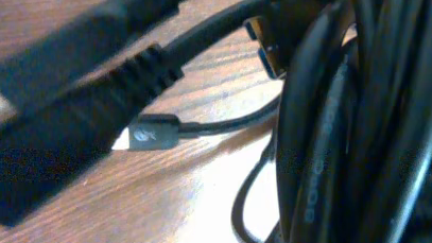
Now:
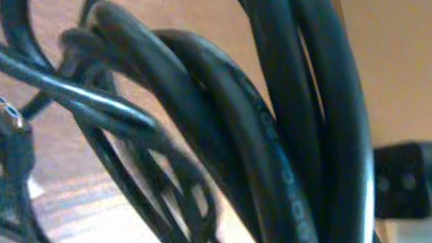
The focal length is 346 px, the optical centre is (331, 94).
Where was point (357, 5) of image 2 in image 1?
out of view
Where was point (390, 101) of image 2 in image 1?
out of view
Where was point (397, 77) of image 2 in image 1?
out of view
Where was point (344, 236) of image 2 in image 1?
on the gripper
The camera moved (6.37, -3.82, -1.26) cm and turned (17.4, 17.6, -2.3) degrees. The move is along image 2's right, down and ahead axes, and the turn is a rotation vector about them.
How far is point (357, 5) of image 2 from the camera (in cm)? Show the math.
Same point in image 1: out of view, so can't triangulate
Depth by eye ≈ 85.4 cm
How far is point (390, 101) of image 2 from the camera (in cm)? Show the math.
Same point in image 1: out of view, so can't triangulate
Depth by eye ≈ 83.0 cm
